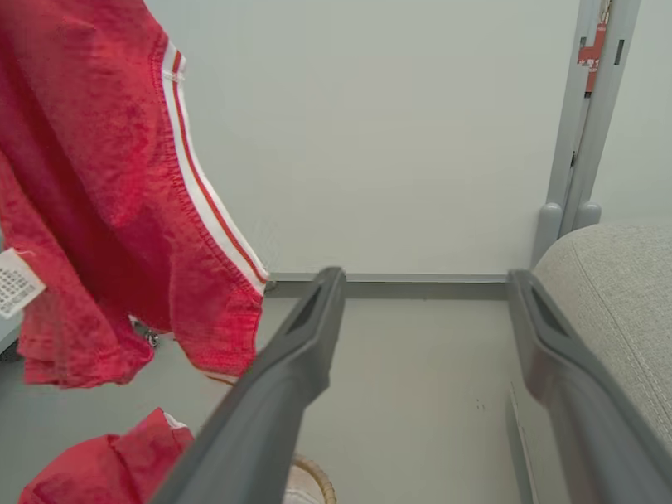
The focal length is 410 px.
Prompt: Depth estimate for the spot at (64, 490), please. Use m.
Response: Approx. 0.429 m

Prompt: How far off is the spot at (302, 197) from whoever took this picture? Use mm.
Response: Approx. 785 mm

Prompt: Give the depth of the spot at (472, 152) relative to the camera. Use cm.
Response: Approx. 67.4 cm

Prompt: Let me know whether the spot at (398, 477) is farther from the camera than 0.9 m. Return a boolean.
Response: False

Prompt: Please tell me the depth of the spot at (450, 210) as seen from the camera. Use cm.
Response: Approx. 73.6 cm

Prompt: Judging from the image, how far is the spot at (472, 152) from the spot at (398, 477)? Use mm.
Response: Approx. 530 mm

